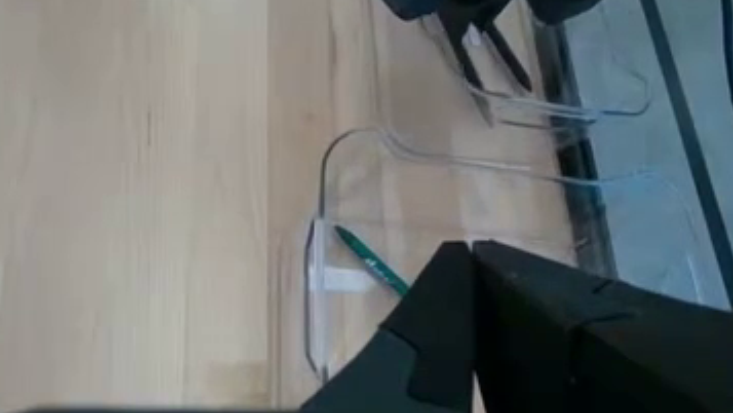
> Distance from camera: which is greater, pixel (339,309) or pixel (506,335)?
pixel (339,309)
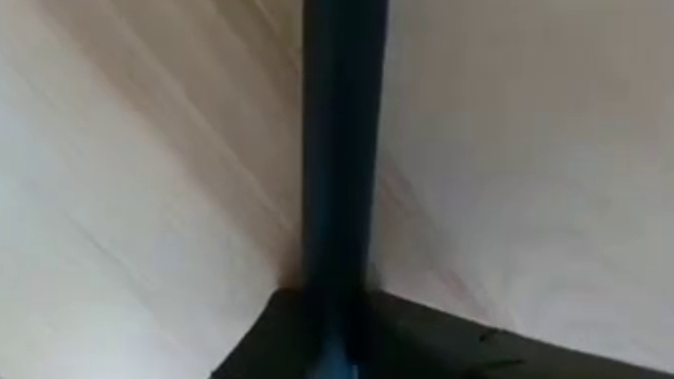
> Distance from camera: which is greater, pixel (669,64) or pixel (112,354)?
pixel (112,354)
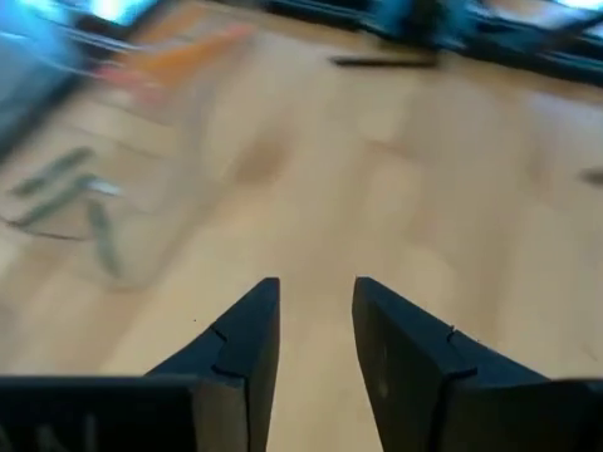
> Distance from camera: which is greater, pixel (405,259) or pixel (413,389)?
pixel (405,259)
